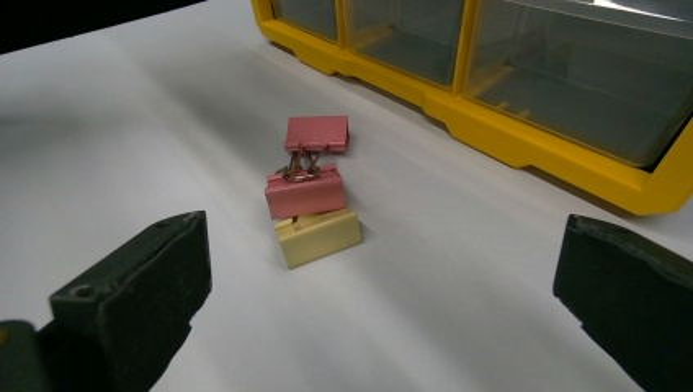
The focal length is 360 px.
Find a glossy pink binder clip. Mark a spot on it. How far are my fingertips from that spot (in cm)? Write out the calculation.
Where the fingertips would meet: at (374, 216), depth: about 11.2 cm
Glossy pink binder clip: at (316, 134), depth: about 24.0 cm
Ahead = object depth - fingertip depth = 24.0 - 11.2 = 12.8 cm
Right of the fingertips: about -2.9 cm
Down from the fingertips: about -4.8 cm
Straight-line distance = sqrt(ahead^2 + right^2 + down^2) = sqrt(12.8^2 + (-2.9)^2 + (-4.8)^2) = 14.0 cm
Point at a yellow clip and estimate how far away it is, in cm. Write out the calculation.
Position in the image: (314, 236)
Opposite edges: (282, 245), (357, 221)
Apparent size = sqrt((357 - 282)^2 + (245 - 221)^2) = 79 px
True size: about 4.0 cm
Depth = focal length * true size / apparent size = 360 * 4.0 / 79 = 18.2 cm
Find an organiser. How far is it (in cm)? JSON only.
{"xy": [551, 79], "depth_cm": 19.2}
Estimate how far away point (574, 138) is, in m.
0.199
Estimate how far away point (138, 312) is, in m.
0.061
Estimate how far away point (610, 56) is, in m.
0.166
